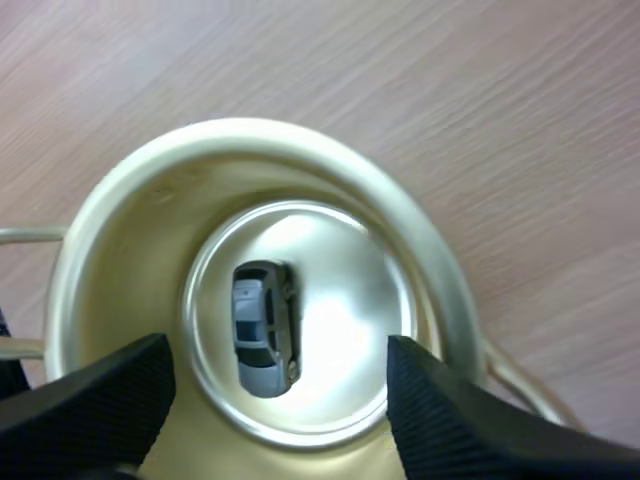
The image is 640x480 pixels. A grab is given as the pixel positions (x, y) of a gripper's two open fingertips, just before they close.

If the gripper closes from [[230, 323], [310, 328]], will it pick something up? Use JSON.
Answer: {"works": true}

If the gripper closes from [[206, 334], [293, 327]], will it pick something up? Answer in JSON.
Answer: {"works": false, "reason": "blocked"}

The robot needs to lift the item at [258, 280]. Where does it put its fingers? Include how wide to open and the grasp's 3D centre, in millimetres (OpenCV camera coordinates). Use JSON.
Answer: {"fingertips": [[225, 309], [315, 305]], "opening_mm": 48, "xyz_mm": [-26, 31, 188]}

